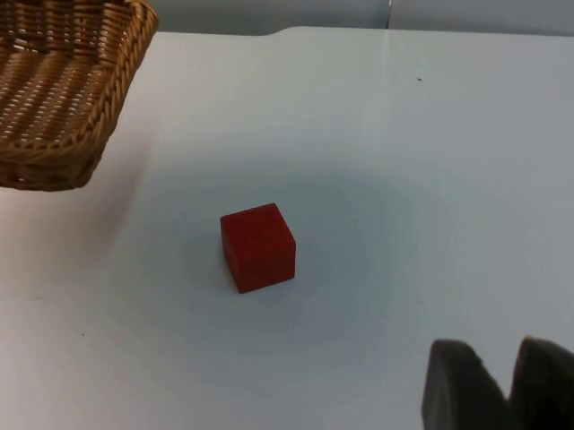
the red cube at x=257, y=245 depth ... 432mm.
the point at x=337, y=407 z-depth ... 396mm.
the point at x=305, y=77 depth from viewpoint ... 680mm.
spatial distance the point at x=337, y=407 to the red cube at x=257, y=245 ... 135mm.
sensor-to-point at x=35, y=203 distance ... 534mm.
the point at x=379, y=51–the point at x=520, y=219 distance ... 317mm.
depth of the point at x=474, y=32 ... 792mm.
